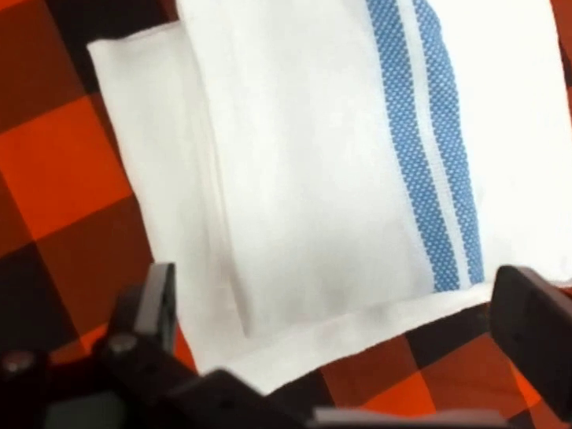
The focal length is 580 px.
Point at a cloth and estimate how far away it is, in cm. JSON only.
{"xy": [300, 243], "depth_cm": 19.3}
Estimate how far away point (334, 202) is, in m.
0.193
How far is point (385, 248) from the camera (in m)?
0.195
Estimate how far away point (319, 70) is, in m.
0.188
